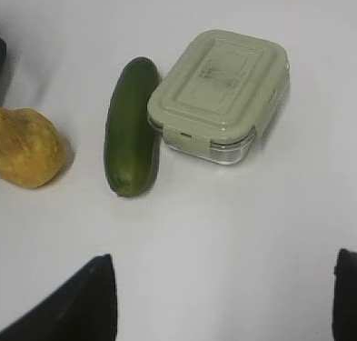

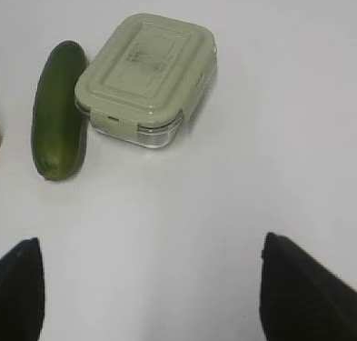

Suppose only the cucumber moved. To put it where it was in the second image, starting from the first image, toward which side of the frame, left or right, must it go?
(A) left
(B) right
A
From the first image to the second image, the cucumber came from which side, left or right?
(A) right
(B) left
A
